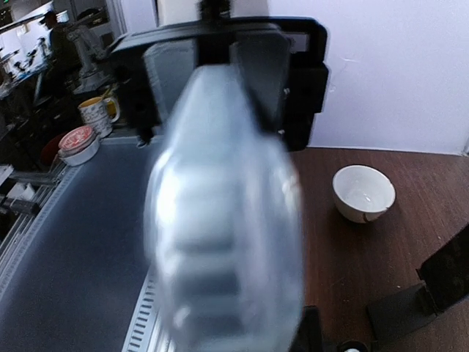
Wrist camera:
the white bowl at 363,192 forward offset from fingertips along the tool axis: 33.0 cm
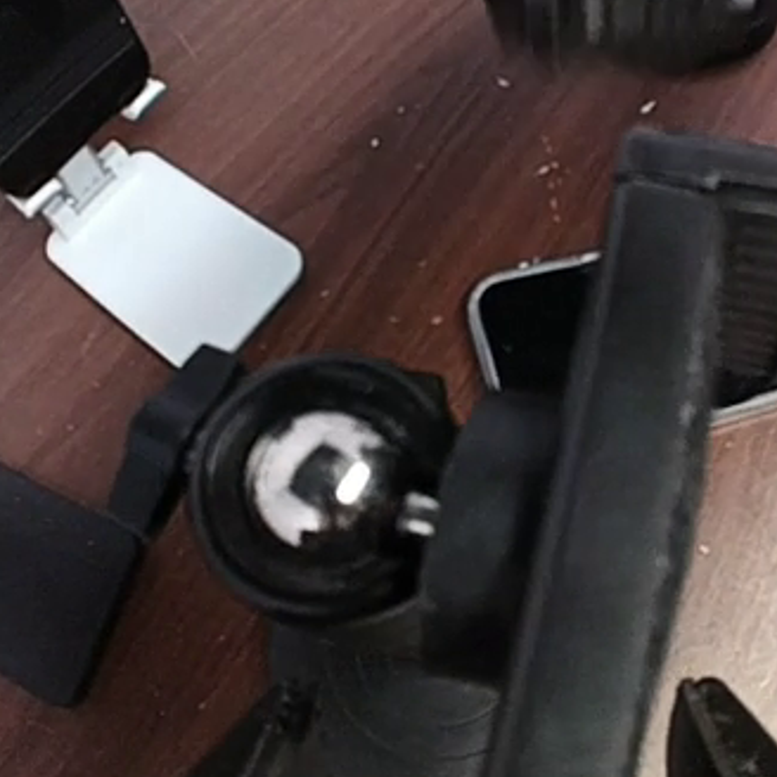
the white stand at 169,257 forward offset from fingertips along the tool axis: 22.4 cm
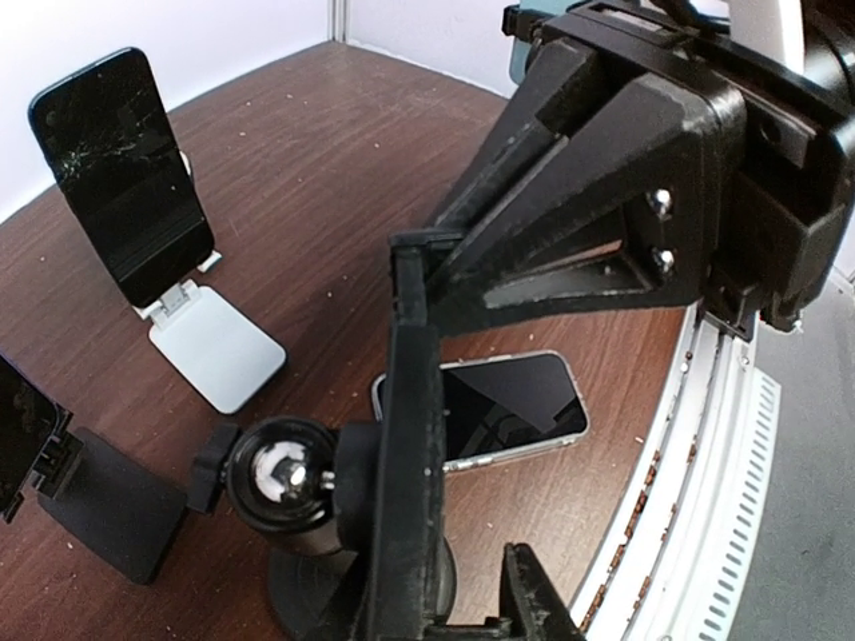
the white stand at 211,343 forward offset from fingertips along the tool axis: 21.5 cm
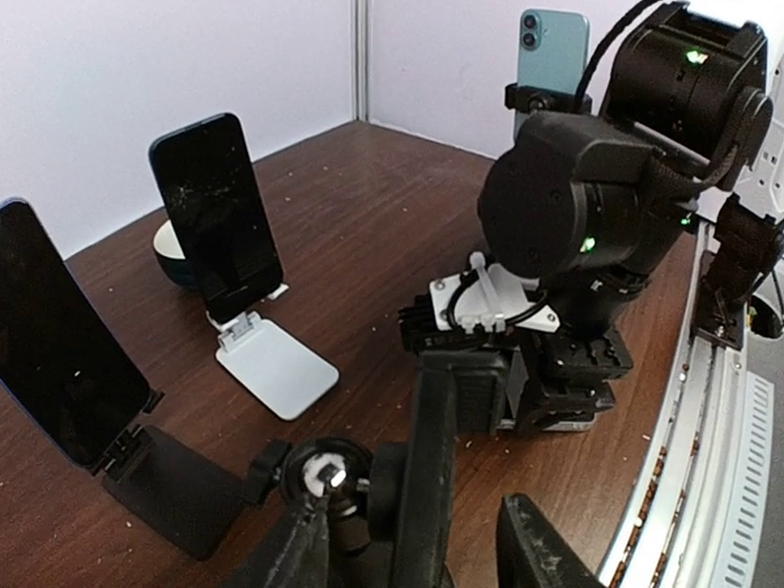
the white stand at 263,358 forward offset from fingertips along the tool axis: 25.5 cm
